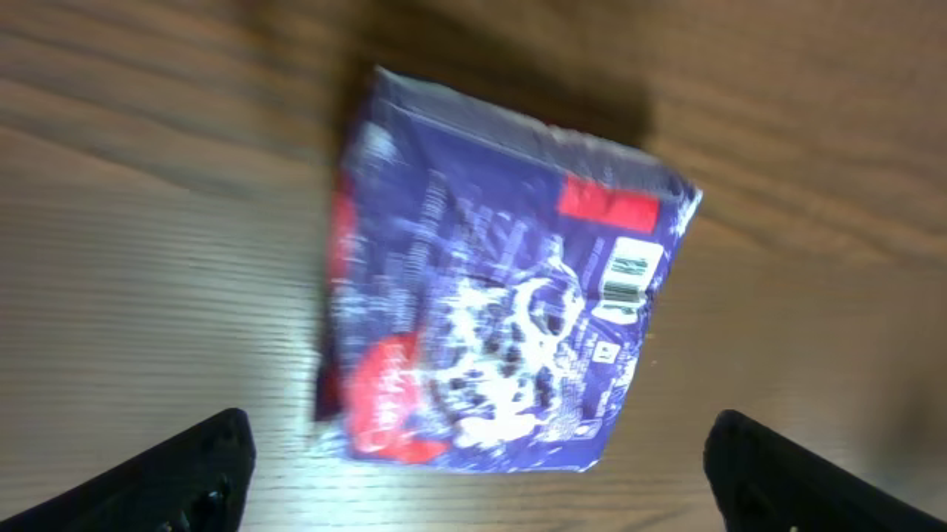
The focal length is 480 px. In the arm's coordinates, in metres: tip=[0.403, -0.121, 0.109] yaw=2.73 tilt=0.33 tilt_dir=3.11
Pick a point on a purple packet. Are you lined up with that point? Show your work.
Purple packet: pixel (511, 219)
Going straight down, the gripper lands at: (420, 321)
Offset right in the image ≈ 0.029 m
Offset up in the image ≈ 0.029 m
Image right, in the arm's axes = (cos(yaw), sin(yaw)) = (cos(2.73), sin(2.73)) = (-0.916, 0.400)
Image up, in the arm's axes = (-sin(yaw), cos(yaw)) = (-0.400, -0.916)
Move = offset right · image right + offset up · image up = 0.029 · (-0.916, 0.400) + 0.029 · (-0.400, -0.916) = (-0.038, -0.015) m
New position = tip + move = (0.403, -0.121) + (-0.038, -0.015) = (0.365, -0.136) m
Length of the move = √((-0.038)² + (-0.015)²) = 0.041 m
Lined up (within 0.02 m)? 0.041 ≥ 0.02, so no
